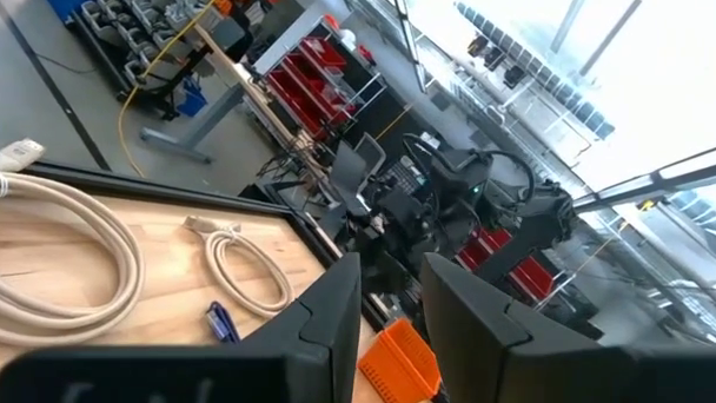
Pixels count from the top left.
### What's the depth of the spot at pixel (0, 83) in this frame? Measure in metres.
About 1.82m from the camera.

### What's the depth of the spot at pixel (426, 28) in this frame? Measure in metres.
About 4.41m from the camera.

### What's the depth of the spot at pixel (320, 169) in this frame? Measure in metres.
About 2.17m from the camera.

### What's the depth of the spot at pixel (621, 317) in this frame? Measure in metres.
About 3.99m from the camera.

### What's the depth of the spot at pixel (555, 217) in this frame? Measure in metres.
About 0.65m from the camera.

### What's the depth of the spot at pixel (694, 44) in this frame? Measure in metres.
About 2.56m from the camera.

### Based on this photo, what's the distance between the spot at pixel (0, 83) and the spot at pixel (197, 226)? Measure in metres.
Just about 2.08m.

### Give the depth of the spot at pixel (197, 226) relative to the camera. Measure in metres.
Close to 0.50m.

